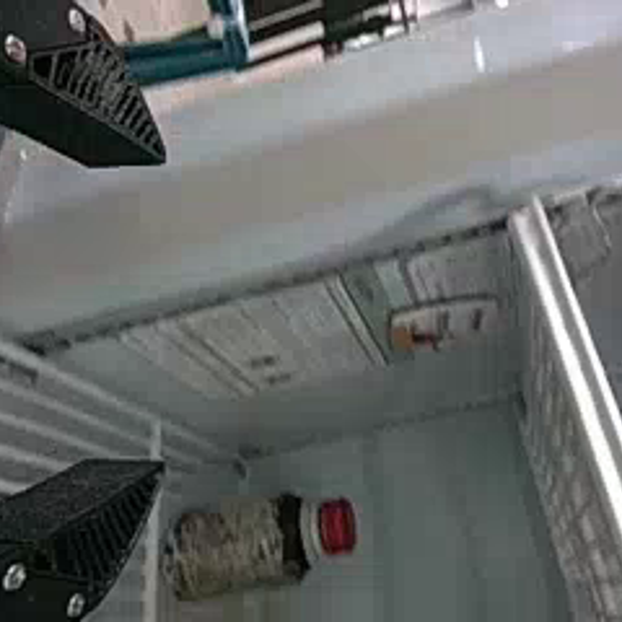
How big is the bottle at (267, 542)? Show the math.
True span: about 13.2 cm
Edge pixels: (162, 562), (353, 526)
Span in the image = sqrt((353 - 162)^2 + (562 - 526)^2) = 194 px
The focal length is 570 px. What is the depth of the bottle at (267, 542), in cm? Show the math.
Depth = focal length * true span / span in the image = 570 * 13.2 / 194 = 38.8 cm
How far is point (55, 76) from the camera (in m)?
0.12
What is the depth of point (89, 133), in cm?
14.3
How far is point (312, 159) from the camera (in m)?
0.24
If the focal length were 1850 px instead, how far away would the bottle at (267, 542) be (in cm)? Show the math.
Depth = focal length * true span / span in the image = 1850 * 13.2 / 194 = 125.9 cm
